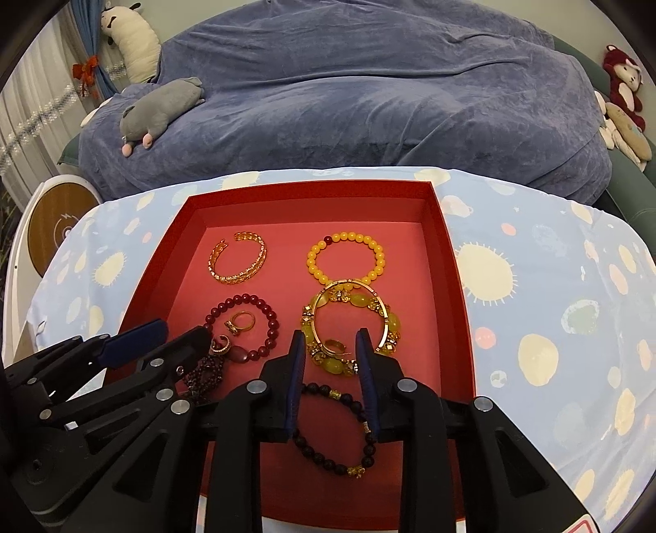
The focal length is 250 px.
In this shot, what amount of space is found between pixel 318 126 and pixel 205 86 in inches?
32.07

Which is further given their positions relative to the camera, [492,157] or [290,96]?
[290,96]

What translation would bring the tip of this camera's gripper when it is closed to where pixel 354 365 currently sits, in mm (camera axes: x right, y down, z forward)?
(15, 24, 34)

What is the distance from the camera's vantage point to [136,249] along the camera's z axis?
0.894 feet

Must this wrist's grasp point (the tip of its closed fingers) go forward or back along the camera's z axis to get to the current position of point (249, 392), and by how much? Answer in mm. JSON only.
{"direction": "back", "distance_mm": 56}

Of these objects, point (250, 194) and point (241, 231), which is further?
point (241, 231)

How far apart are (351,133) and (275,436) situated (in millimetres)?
701

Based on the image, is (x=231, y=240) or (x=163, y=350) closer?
(x=163, y=350)

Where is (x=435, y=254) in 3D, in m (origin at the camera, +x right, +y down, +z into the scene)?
(0.084, -0.017, 0.189)

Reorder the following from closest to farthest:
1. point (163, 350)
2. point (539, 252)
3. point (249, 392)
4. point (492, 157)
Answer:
point (249, 392) → point (163, 350) → point (539, 252) → point (492, 157)

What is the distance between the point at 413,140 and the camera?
59.4cm

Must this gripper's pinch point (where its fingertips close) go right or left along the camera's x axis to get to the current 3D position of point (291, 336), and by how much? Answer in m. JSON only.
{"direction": "left", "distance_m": 0.029}

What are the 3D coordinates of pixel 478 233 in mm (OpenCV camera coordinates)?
(149, -42, 221)

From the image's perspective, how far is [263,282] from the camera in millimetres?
215

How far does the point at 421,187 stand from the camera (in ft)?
0.659

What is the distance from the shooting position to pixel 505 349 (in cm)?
15.5

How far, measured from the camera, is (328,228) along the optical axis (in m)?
0.241

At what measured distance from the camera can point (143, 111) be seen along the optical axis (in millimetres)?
615

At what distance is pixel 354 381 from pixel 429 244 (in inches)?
5.04

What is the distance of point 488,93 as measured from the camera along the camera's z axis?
1.934 feet

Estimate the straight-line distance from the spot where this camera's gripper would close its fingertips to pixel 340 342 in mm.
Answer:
50

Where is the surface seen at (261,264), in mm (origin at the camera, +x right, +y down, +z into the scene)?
(-61, -10, 224)

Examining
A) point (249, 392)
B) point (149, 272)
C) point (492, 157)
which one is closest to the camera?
point (249, 392)

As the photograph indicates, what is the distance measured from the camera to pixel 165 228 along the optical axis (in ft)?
0.931

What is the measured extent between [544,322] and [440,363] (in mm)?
112

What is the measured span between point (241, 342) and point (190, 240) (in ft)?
0.423

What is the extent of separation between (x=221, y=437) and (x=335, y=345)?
0.127 meters
